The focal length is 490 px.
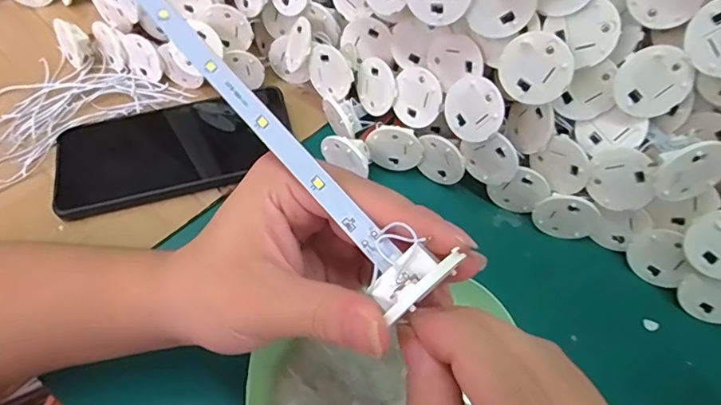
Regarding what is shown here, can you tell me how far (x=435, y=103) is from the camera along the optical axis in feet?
1.040

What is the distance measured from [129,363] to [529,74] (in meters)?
0.272

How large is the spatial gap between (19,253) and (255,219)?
0.476 ft

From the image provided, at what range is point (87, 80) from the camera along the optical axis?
0.395 metres

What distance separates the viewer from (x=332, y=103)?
350 millimetres

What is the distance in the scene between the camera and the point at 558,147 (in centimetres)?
30.1

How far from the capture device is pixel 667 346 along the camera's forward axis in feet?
0.937

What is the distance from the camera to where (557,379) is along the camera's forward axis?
14.1 centimetres

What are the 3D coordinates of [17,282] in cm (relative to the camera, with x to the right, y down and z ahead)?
(-16.6, 3.9, 23.8)

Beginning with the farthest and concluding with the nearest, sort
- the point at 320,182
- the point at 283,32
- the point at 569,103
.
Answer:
the point at 283,32
the point at 569,103
the point at 320,182

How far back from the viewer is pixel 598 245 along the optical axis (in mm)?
322

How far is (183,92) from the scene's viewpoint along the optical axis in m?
0.391

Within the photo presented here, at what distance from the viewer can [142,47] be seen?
0.378 m

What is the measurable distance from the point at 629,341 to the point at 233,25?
1.101 ft

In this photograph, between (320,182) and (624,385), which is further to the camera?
(624,385)

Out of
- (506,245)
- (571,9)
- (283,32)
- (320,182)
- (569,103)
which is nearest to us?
(320,182)

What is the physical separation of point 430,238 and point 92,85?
34.5 centimetres

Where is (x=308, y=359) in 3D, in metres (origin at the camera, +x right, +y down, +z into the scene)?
(-0.029, 0.087, 0.271)

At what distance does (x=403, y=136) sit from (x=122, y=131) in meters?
0.207

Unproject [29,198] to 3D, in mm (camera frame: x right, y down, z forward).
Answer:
(-228, -2, 338)

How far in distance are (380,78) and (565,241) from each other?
6.46 inches

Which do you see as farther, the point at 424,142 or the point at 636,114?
the point at 424,142

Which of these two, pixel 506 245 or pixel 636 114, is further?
pixel 506 245
